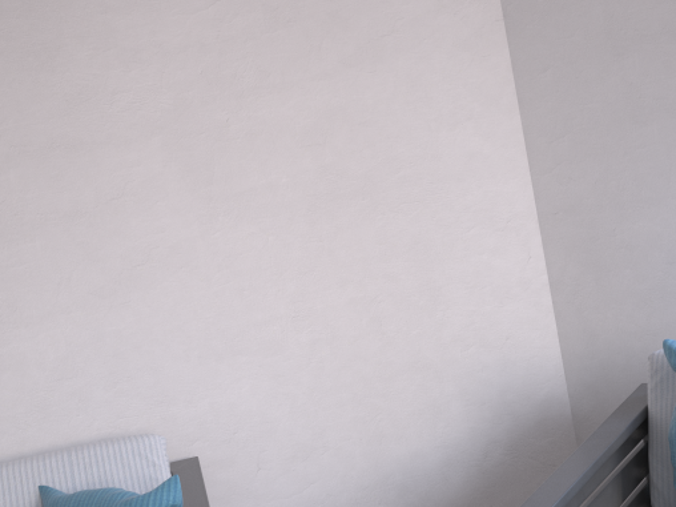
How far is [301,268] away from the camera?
3.01m

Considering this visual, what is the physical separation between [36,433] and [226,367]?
0.49 meters

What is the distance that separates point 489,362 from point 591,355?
270 millimetres

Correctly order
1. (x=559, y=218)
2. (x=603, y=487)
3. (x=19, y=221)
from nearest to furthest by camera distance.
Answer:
(x=603, y=487) < (x=19, y=221) < (x=559, y=218)

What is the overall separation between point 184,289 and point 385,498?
0.76 m

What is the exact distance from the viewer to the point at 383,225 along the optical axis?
304 cm

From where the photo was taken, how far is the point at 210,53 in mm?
2932

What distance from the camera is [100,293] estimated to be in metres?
2.93

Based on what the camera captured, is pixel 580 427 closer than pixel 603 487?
No

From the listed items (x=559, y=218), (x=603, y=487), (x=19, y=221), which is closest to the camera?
(x=603, y=487)

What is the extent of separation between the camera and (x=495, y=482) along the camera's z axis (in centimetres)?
314

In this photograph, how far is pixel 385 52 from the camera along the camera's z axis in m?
3.01

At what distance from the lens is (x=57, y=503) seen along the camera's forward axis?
2.61m

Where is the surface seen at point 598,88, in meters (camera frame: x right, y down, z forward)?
(0.65, -0.41, 2.95)

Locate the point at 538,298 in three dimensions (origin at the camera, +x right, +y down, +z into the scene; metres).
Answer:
(0.53, 0.12, 3.13)

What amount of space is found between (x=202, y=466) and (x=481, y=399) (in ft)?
2.45

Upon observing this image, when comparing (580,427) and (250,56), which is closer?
(250,56)

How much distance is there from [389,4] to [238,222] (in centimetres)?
68

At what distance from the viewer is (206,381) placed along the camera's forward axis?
299 centimetres

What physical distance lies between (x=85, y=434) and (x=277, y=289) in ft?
1.95

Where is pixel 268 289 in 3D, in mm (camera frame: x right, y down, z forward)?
(-177, 91, 2999)

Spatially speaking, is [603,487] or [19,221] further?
[19,221]

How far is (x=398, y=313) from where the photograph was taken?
3062mm
